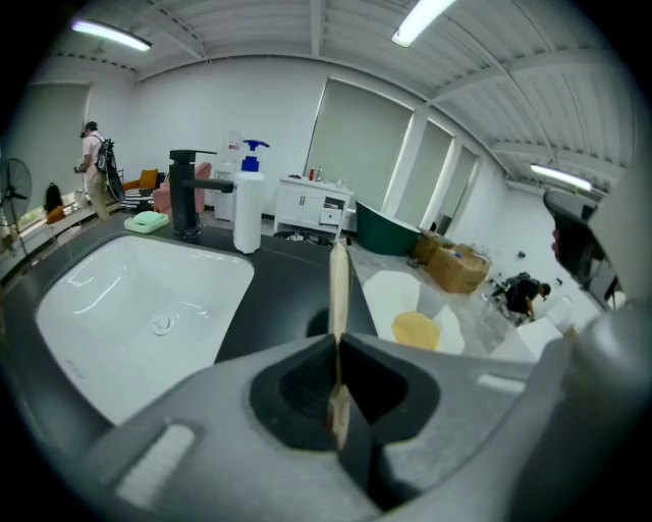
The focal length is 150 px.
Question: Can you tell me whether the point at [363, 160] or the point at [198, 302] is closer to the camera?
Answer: It looks like the point at [198, 302] is nearer.

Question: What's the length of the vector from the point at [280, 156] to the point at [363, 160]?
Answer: Approximately 1.31m.

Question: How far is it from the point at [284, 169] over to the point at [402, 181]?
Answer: Looks like 1.98m.

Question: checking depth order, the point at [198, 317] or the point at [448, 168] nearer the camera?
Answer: Should be the point at [198, 317].

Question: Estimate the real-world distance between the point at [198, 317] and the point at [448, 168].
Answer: roughly 3.66m

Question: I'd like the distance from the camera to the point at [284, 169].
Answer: About 2.13m.

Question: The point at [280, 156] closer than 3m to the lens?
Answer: Yes.

